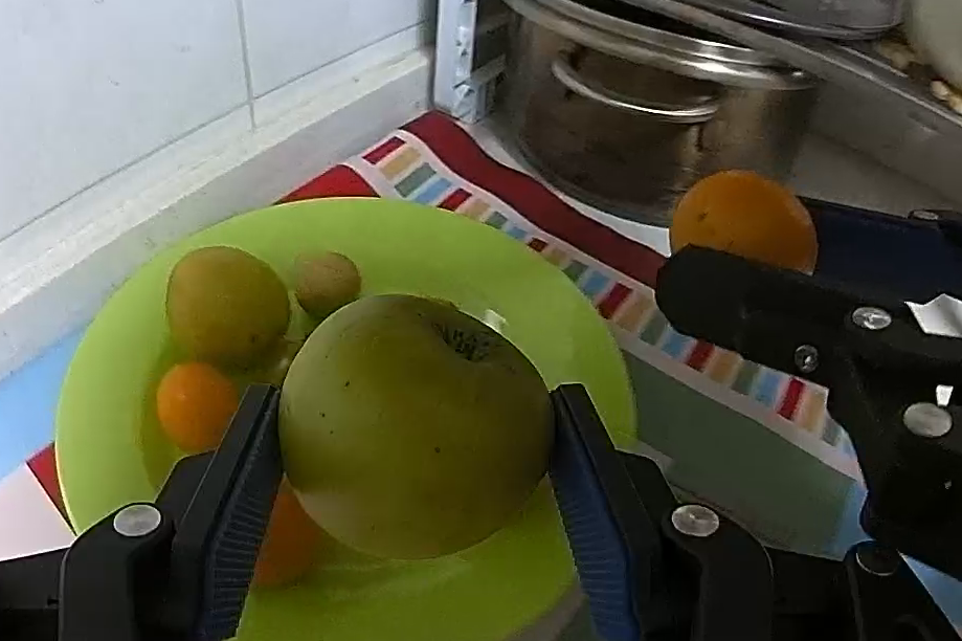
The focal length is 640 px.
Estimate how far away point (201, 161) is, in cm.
29.6
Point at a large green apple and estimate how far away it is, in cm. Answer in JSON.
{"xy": [410, 422], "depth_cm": 9.2}
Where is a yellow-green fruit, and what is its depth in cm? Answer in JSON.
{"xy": [226, 306], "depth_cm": 22.8}
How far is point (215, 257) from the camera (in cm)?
23.8
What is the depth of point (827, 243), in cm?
12.6
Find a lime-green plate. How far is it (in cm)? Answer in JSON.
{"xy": [527, 317], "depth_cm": 26.8}
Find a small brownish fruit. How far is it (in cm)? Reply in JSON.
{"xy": [328, 281], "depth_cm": 26.7}
